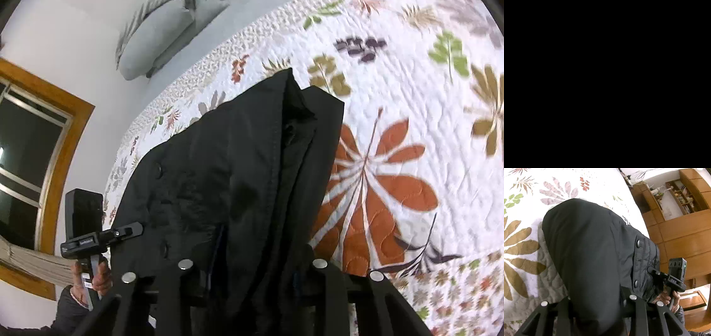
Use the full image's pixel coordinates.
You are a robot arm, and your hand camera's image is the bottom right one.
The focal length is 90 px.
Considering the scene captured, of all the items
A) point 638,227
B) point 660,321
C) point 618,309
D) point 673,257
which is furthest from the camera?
point 673,257

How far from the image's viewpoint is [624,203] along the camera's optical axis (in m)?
0.523

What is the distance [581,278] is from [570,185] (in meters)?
0.320

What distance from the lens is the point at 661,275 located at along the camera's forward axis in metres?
0.251

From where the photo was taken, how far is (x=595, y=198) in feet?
1.027

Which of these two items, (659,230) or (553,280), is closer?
(553,280)

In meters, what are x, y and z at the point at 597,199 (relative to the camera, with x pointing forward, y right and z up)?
(0.320, -0.037, 0.211)

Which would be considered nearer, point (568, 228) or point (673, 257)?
point (568, 228)

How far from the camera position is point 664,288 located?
0.269 metres

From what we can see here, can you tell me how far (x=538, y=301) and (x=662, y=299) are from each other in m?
0.363

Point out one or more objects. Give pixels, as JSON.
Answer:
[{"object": "black padded nylon pants", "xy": [589, 249]}, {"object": "floral quilted bedspread", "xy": [512, 249]}]

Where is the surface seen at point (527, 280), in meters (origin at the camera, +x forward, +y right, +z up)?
(0.094, -0.121, -0.041)

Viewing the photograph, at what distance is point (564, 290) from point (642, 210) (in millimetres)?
2001

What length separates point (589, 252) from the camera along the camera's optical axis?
0.082 m

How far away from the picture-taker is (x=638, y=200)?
5.747 feet

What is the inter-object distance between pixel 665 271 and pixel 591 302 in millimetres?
1725

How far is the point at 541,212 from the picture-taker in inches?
5.67

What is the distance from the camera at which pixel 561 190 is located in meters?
0.202
